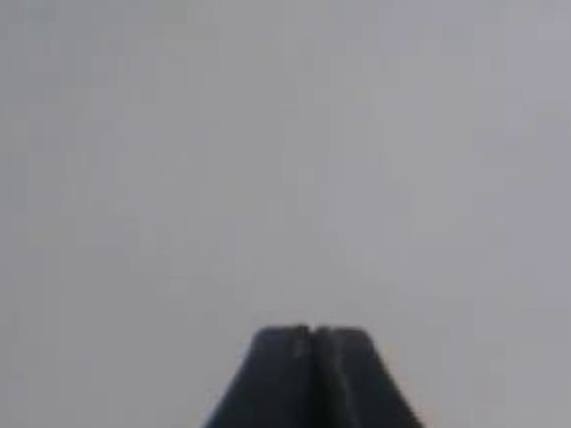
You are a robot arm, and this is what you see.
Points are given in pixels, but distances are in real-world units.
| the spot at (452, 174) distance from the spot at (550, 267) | 0.096 m |
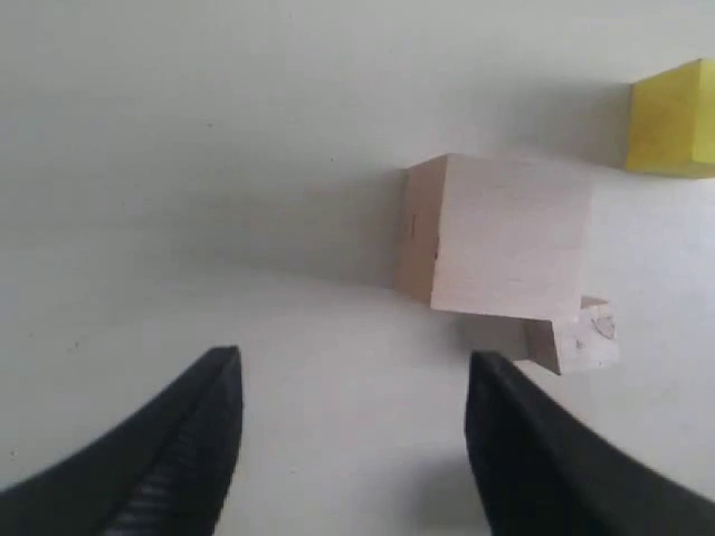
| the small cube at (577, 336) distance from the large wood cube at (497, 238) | 0.100 m |
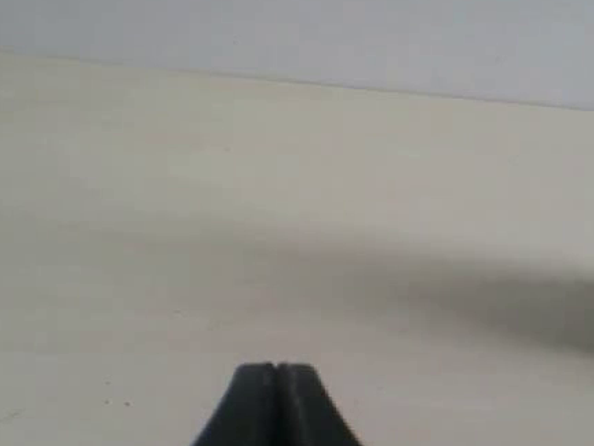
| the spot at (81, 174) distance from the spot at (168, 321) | 0.169 m |
